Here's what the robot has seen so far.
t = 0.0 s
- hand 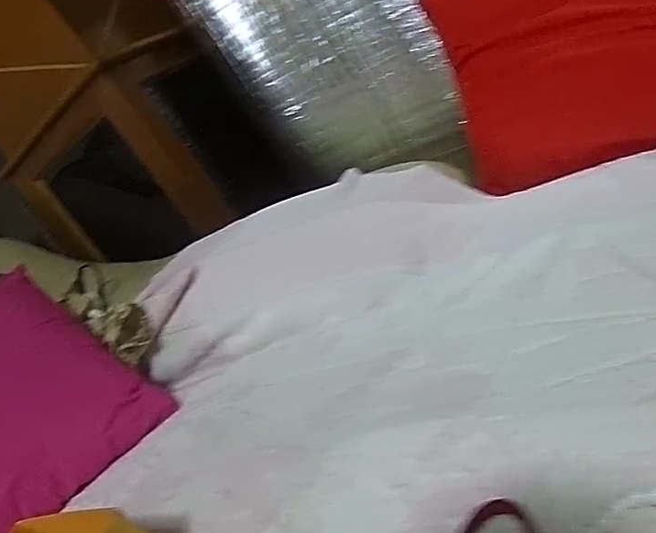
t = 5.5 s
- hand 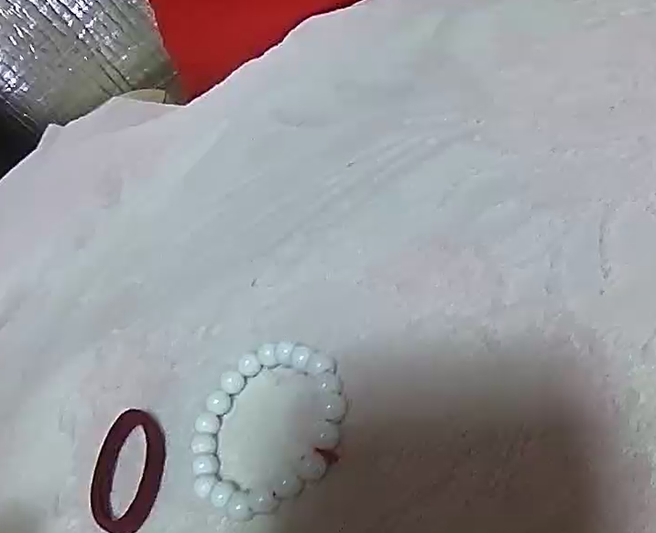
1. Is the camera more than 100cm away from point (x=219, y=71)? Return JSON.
{"result": false}
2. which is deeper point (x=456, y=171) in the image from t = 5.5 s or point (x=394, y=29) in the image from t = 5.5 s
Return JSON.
{"result": "point (x=394, y=29) in the image from t = 5.5 s"}
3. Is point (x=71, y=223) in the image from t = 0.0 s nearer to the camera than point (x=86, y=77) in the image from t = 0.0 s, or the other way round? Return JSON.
{"result": "point (x=86, y=77) in the image from t = 0.0 s"}
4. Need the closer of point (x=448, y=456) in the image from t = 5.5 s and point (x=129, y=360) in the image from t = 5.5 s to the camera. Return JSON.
{"result": "point (x=448, y=456) in the image from t = 5.5 s"}
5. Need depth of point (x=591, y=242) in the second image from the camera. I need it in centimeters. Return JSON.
{"result_cm": 16.7}
